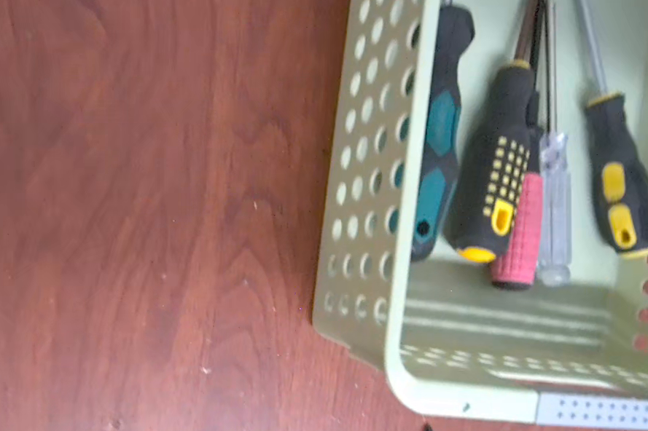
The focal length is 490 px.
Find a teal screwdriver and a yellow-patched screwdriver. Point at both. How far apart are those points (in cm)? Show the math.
Teal screwdriver: pixel (458, 23), depth ~ 22.0 cm
Yellow-patched screwdriver: pixel (623, 191), depth ~ 26.5 cm
Gap across the image ~ 12.4 cm
Depth gap = 26.5 - 22.0 = 4.5 cm
Straight-line distance = sqrt(gap across the image**2 + depth gap**2) = sqrt(12.4**2 + 4.5**2) = 13.2 cm
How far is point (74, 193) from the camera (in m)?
0.205
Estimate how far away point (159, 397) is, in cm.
21.9
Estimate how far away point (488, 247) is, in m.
0.234
